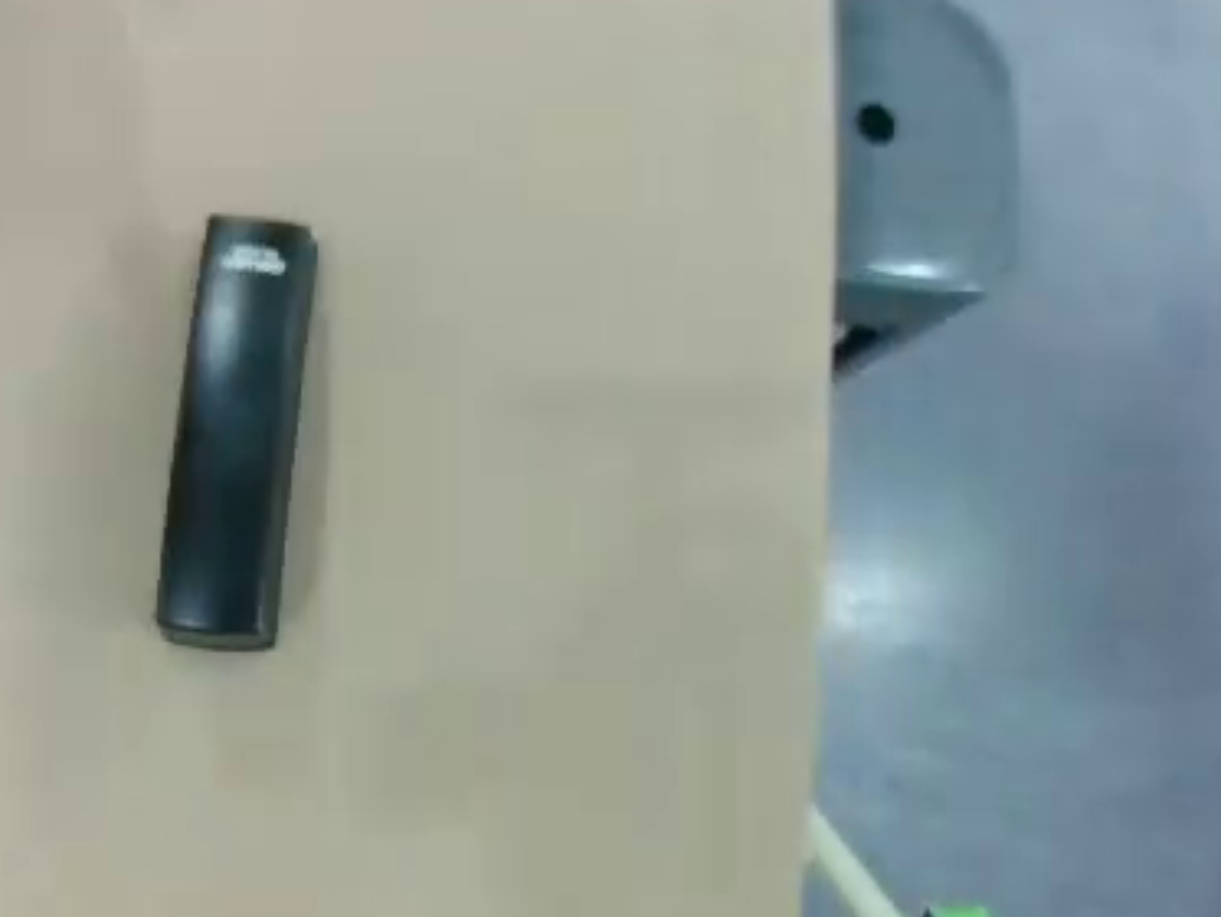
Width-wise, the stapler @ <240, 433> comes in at 0.030 m.
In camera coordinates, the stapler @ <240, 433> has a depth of 0.285 m.
